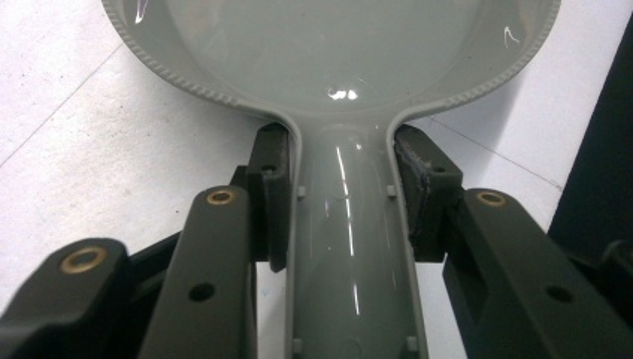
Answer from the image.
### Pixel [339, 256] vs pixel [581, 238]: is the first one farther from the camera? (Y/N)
N

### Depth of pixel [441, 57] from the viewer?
13.3 cm

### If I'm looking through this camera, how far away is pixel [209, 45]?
13.5 cm

